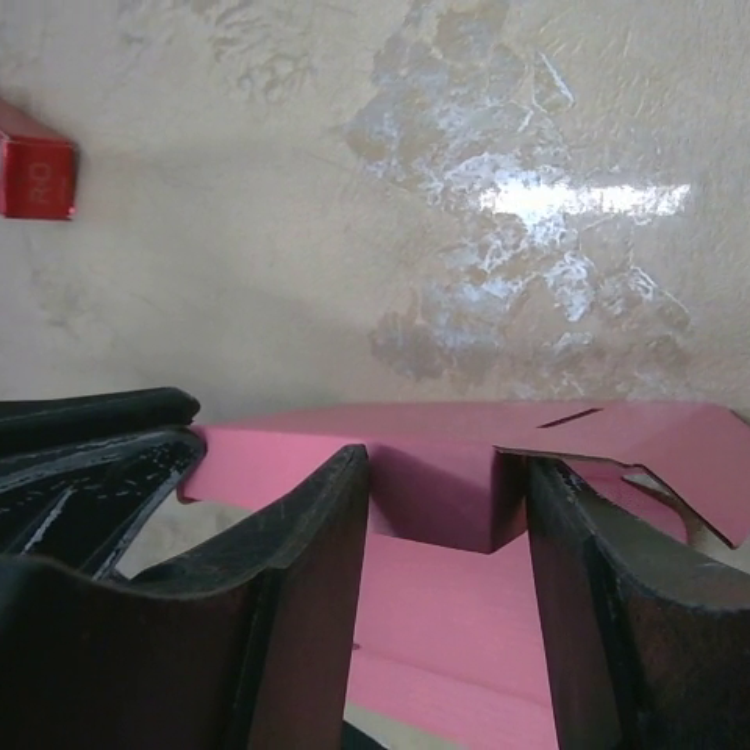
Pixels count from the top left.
side offset the box near x=0, y=155 (cm): left: 26.0
